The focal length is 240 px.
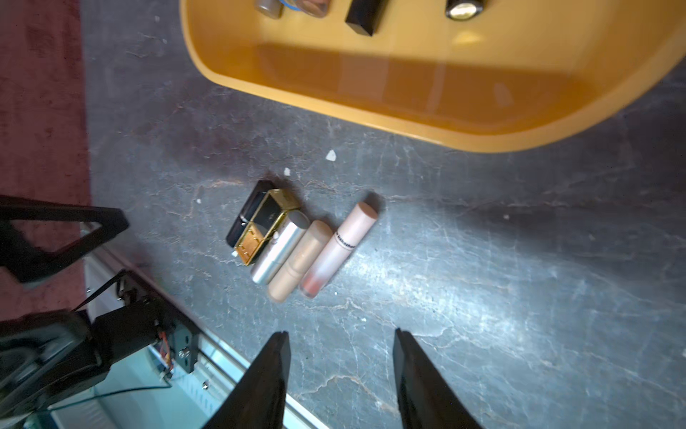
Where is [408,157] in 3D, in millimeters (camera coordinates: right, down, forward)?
(49, -34, 168)

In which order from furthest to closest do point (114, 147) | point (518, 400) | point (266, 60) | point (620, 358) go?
1. point (114, 147)
2. point (266, 60)
3. point (518, 400)
4. point (620, 358)

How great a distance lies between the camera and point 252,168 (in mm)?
242

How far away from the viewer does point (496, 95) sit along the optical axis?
0.14m

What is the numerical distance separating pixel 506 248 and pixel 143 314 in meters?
0.45

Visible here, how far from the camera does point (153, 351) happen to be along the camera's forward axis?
14.99 inches

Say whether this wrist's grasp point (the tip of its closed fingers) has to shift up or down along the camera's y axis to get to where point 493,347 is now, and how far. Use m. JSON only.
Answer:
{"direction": "down", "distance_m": 0.033}

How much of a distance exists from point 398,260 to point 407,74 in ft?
0.39

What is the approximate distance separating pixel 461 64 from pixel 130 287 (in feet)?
1.74

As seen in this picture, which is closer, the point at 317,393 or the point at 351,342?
the point at 351,342

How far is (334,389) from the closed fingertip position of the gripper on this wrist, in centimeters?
16.8

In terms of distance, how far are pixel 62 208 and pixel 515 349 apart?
30.8cm

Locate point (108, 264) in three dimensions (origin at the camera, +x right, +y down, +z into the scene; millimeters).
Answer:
(-441, 98, 461)

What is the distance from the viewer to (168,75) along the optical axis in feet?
0.96

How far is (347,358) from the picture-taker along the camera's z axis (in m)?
0.21

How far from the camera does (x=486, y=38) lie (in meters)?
0.14

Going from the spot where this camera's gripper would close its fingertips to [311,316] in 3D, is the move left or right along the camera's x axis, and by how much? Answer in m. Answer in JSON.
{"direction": "left", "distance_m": 0.026}

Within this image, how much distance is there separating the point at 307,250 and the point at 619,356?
0.19m

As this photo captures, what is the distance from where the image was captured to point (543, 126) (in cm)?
8.0

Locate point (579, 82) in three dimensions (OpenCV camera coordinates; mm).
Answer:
(116, -57, 115)

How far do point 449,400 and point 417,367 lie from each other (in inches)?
0.48

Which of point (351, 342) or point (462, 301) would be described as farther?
point (351, 342)

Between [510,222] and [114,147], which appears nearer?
[510,222]

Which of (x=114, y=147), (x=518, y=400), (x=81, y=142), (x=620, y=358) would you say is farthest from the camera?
(x=81, y=142)

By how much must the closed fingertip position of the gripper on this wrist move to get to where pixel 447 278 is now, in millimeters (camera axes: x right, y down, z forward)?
(74, -7, 69)

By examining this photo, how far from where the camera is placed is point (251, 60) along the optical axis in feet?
0.65

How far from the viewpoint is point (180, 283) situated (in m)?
0.34
